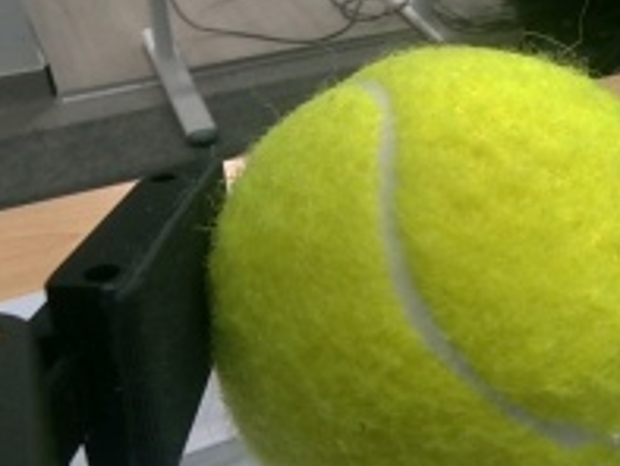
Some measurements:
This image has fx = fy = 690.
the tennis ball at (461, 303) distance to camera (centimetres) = 7.3
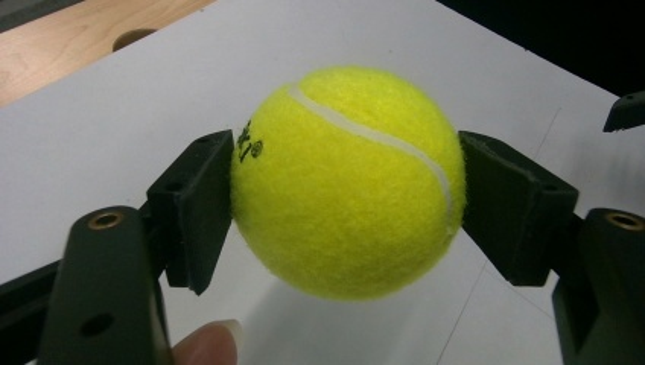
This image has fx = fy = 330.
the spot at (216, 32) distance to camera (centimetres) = 27.6
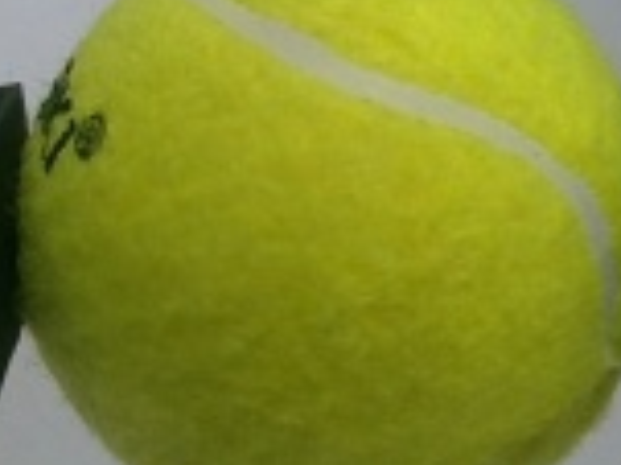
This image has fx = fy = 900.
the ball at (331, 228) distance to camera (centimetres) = 8.0
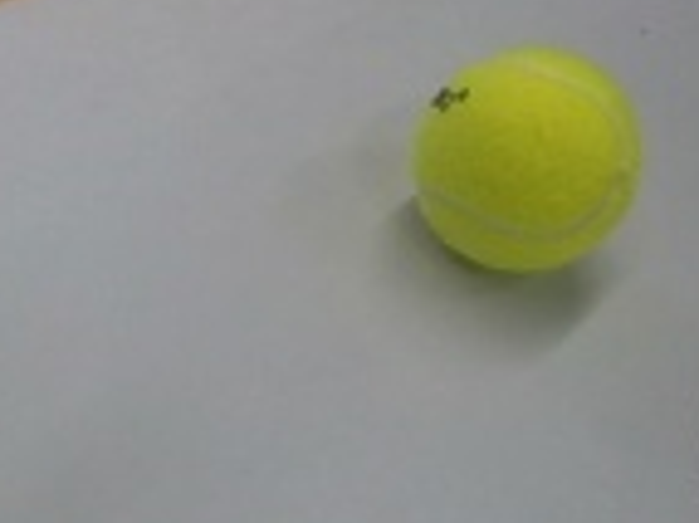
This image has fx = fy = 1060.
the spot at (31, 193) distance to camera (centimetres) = 32.2
